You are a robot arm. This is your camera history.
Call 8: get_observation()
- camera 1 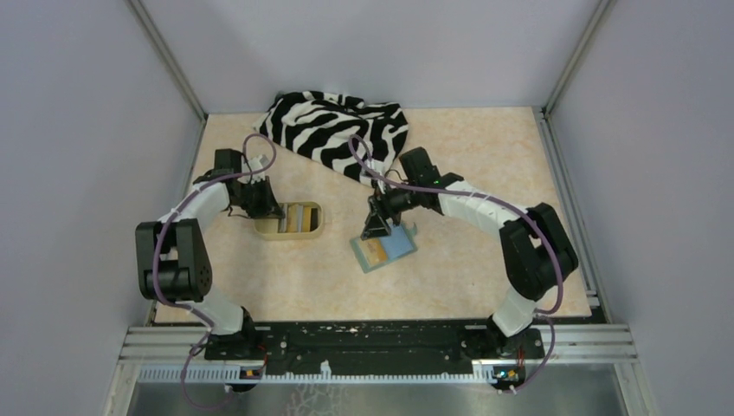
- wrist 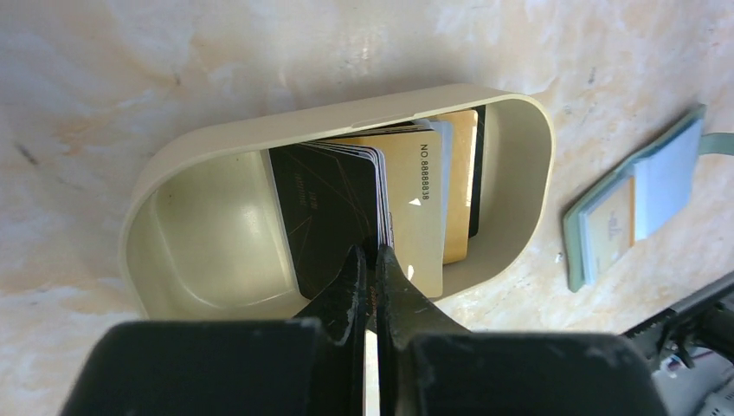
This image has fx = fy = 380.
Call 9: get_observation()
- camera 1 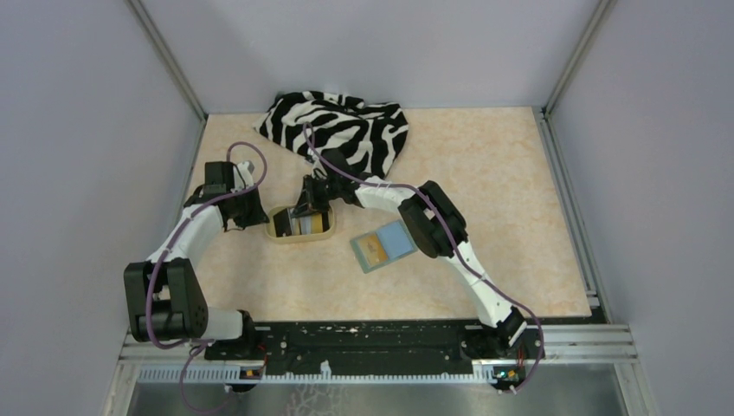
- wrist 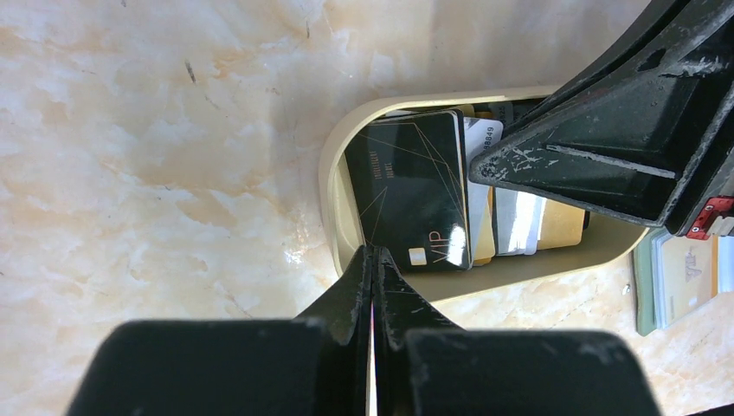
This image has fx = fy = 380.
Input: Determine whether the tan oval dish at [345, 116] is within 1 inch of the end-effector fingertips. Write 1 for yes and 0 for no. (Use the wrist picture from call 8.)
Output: 0
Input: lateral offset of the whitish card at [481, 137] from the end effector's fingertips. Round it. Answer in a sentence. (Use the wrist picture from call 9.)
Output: The left/right gap between the gripper fingers and the whitish card at [481, 137] measures 2 inches to the right.
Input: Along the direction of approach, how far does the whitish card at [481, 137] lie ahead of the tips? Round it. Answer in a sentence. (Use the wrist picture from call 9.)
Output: Counting only the direction the gripper points, the whitish card at [481, 137] is ahead of the jaw tips by 2 inches.
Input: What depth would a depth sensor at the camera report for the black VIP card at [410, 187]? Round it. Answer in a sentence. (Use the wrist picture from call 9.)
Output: From where the picture was taken, the black VIP card at [410, 187] is about 7 inches away.
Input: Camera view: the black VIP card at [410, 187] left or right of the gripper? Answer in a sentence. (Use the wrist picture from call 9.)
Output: Horizontally, the black VIP card at [410, 187] is offset from the gripper to the right.
